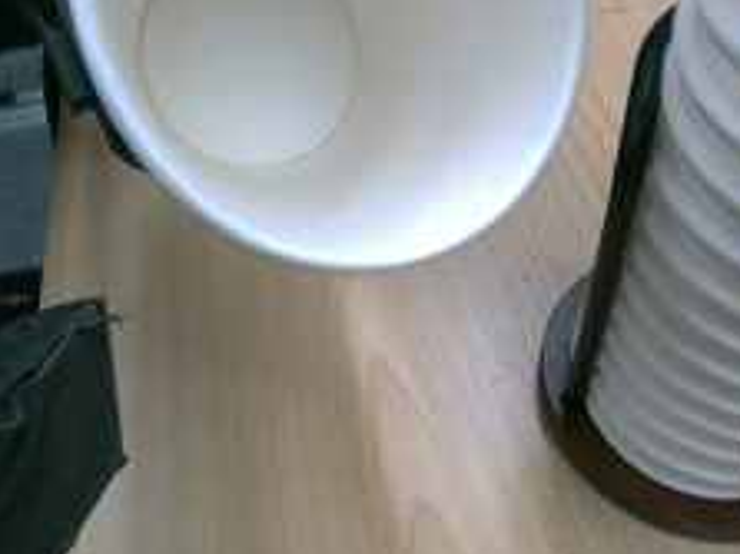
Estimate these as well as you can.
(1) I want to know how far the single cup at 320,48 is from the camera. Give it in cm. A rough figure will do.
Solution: 18
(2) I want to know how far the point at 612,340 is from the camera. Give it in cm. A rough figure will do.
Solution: 20
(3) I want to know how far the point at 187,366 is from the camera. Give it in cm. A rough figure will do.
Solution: 27
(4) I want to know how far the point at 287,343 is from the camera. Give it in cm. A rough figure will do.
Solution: 27
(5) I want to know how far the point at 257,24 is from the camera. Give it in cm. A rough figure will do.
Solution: 17
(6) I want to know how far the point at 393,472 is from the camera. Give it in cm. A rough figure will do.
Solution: 24
